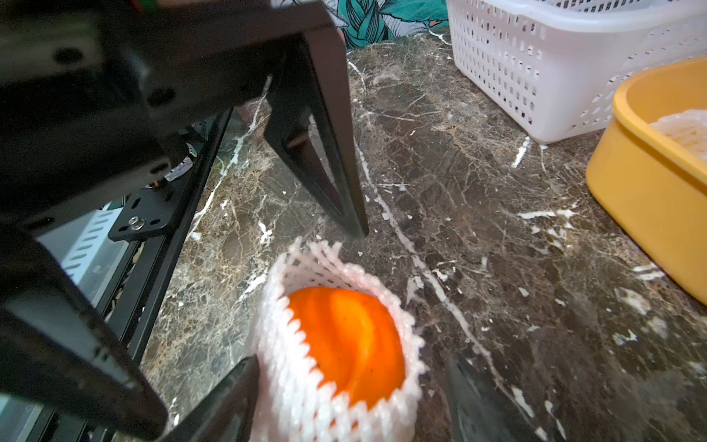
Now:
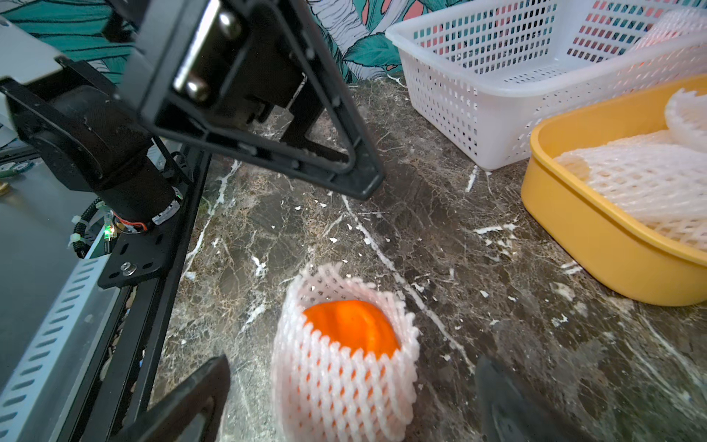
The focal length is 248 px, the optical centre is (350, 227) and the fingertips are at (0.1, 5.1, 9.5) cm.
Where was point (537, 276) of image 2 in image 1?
[598, 277]
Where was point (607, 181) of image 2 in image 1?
out of view
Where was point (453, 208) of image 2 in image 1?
[494, 185]
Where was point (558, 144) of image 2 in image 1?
[653, 107]
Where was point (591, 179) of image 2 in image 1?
[706, 150]
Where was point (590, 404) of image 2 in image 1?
out of view
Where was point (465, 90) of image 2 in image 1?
[529, 33]
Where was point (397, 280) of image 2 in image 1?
[415, 264]
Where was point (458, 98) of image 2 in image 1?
[517, 47]
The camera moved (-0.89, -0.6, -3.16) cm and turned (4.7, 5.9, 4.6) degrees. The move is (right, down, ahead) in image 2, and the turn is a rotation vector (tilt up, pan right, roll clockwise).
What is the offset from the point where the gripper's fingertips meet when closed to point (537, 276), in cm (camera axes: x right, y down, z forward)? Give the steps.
In image 1: (598, 277)
Lens distortion: small
With the camera's turn undone = (598, 277) rotated by (-4.7, -5.9, -4.6) degrees = (558, 275)
Disparity in x = 558 - 537 = 21 px
Pixels from centre = 558 - 350 = 208 px
Depth = (focal length * move right - pixels from centre * move ahead) / disparity = (248 * (-0.89) - 208 * (-3.16)) / 21 = (-220.72 - (-657.28)) / 21 = 436.56 / 21 = 20.8 cm
Right of the camera ~ 15.8 cm
Down from the camera ~ 3.8 cm
Offset = (right, down, depth) - fingertips = (15.8, 3.8, 20.8) - (0.1, 5.1, 9.5) = (15.7, -1.3, 11.3) cm
Would the fingertips close on that exact spot? no
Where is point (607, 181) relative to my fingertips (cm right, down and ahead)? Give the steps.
In image 1: out of view, so can't triangulate
Estimated depth ~ 17.0 cm
Right of the camera ~ 17.7 cm
Down from the camera ~ -3.0 cm
Offset = (right, down, depth) - fingertips = (17.7, -3.0, 17.0) - (0.1, 5.1, 9.5) = (17.6, -8.1, 7.5) cm
Would the fingertips close on that exact spot? no
